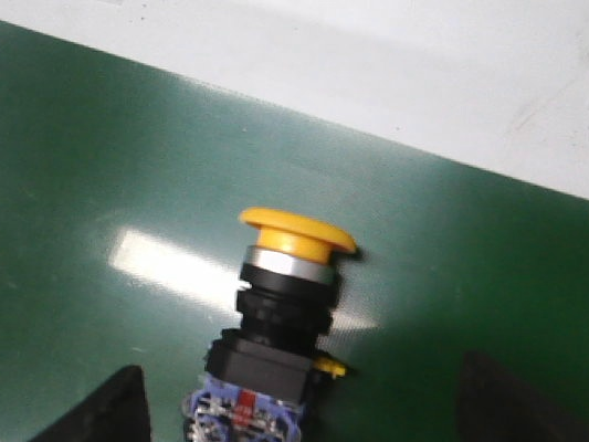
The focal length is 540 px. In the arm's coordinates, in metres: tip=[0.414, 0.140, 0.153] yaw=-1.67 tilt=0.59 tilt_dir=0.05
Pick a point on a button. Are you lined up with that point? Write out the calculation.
Button: pixel (267, 354)
Where the gripper would land: (331, 393)
Error right in the picture ≈ -0.015 m
Error up in the picture ≈ 0.012 m
Picture right, in the arm's axes = (cos(yaw), sin(yaw)) = (cos(-1.67), sin(-1.67)) = (-0.099, -0.995)
Picture up, in the arm's axes = (-sin(yaw), cos(yaw)) = (0.995, -0.099)
Move = error right × picture right + error up × picture up = -0.015 × (-0.099, -0.995) + 0.012 × (0.995, -0.099) = (0.013, 0.014) m
Goal = tip + move = (0.414, 0.140) + (0.013, 0.014) = (0.427, 0.154) m
Distance to move = √(0.013² + 0.014²) = 0.019 m
Lined up (within 0.02 m)? 0.019 < 0.02, so yes
